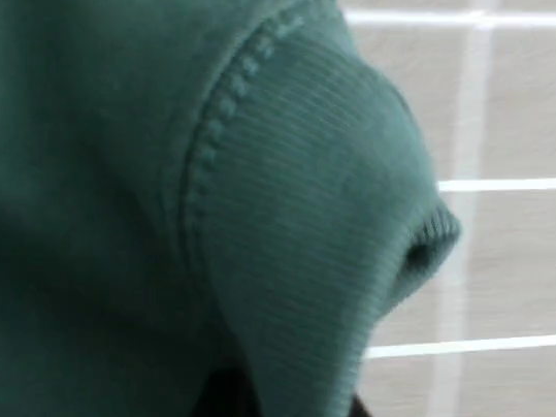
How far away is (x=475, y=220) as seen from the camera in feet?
0.774

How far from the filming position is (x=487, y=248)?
0.238 meters

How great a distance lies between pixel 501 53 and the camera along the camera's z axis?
0.234 m

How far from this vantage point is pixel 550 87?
0.769ft

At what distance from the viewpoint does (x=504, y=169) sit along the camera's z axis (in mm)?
235

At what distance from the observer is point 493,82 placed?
0.770ft

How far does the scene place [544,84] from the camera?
0.234 meters
